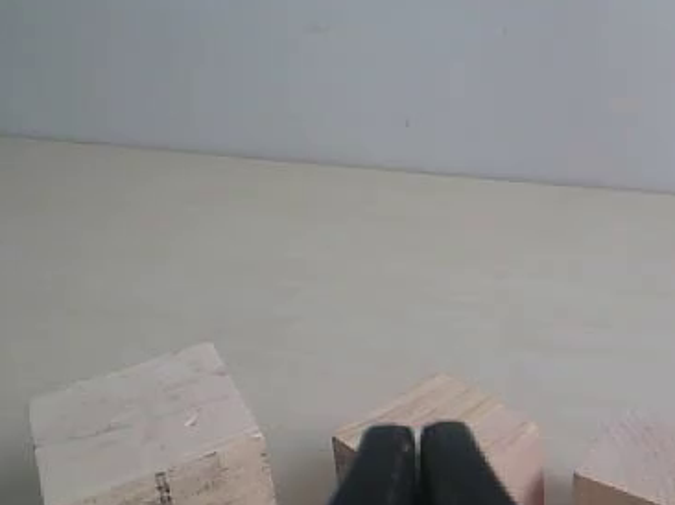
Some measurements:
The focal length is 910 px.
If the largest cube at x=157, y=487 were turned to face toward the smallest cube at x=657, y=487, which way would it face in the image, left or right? right
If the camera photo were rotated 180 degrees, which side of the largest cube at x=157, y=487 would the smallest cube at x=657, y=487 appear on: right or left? left
